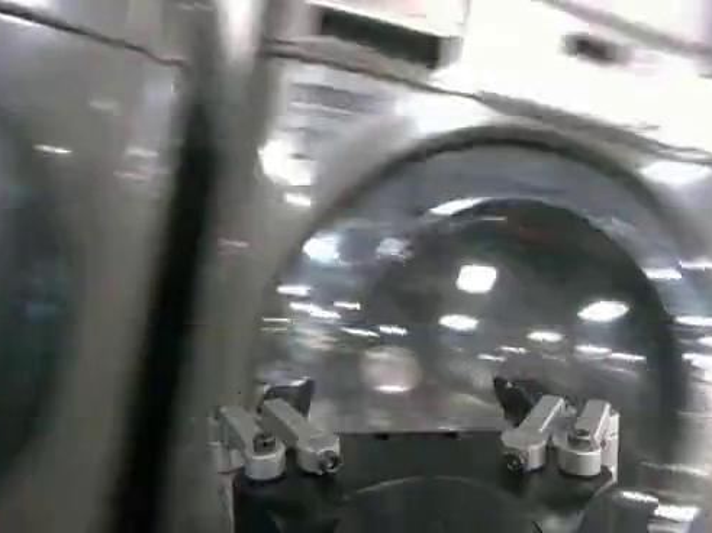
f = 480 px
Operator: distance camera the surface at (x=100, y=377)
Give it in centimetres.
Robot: 49.7
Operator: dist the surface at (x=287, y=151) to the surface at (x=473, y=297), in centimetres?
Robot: 26.0
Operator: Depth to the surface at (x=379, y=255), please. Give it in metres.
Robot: 0.518
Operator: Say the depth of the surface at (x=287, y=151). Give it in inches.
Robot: 19.9
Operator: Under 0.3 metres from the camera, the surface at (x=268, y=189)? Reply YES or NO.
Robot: NO
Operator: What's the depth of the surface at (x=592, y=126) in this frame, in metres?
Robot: 0.523
